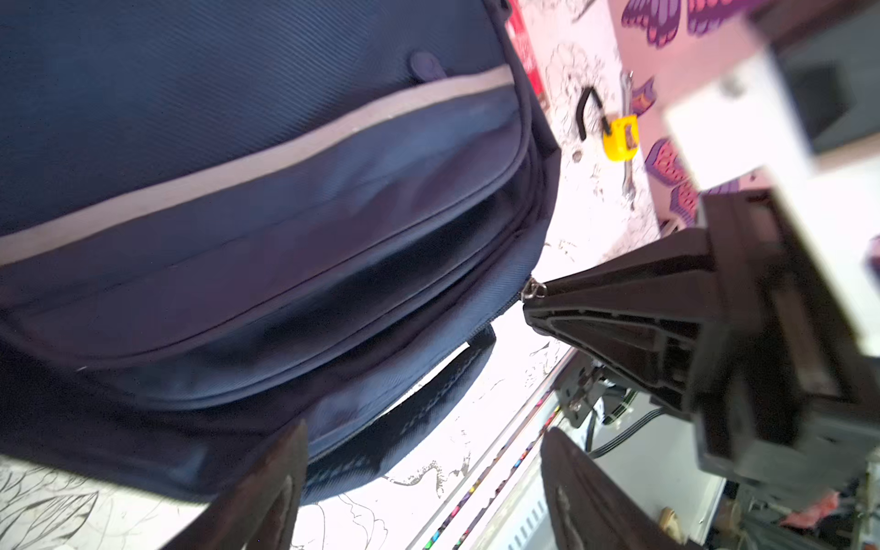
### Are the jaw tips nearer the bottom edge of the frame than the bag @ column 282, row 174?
Yes.

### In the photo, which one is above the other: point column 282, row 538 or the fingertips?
The fingertips appear above point column 282, row 538 in the photo.

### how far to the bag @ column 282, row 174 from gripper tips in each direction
Approximately 5.9 centimeters left, 6.2 centimeters up and 7.6 centimeters forward.

